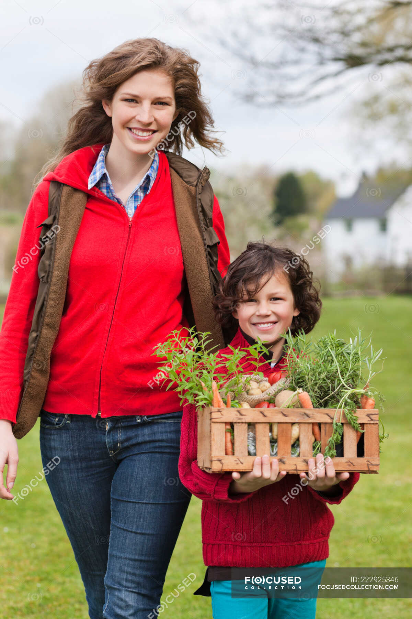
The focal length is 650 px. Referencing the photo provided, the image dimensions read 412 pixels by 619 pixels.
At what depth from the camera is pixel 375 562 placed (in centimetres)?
503

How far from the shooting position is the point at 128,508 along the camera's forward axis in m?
2.48

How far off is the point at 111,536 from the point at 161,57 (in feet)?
6.19

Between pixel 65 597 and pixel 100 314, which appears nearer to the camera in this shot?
pixel 100 314

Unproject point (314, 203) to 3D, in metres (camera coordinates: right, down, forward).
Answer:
(6.11, -5.98, 36.47)

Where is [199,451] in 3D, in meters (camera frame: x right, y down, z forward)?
(-0.02, 0.48, 2.21)

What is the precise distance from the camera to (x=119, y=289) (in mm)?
2510

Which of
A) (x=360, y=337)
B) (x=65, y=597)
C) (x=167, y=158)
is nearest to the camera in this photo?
(x=360, y=337)

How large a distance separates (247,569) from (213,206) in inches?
57.4

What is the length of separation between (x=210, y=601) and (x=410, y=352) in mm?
13516

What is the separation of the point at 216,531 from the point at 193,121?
5.76 feet

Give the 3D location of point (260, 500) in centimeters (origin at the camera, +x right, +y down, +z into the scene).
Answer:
(20, 68, 232)

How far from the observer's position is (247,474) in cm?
208

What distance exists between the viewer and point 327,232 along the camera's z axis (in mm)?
5406

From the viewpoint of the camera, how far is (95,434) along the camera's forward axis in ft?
8.27

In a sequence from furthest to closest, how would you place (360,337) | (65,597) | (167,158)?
(65,597) → (167,158) → (360,337)

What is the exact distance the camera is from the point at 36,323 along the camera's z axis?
2.50 m

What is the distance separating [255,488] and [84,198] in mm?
1310

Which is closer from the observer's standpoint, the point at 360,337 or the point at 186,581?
the point at 360,337

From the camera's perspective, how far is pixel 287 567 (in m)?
2.29

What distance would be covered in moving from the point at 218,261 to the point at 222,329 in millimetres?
326

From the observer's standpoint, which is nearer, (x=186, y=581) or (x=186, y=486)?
(x=186, y=486)

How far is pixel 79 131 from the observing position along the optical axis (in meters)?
2.91
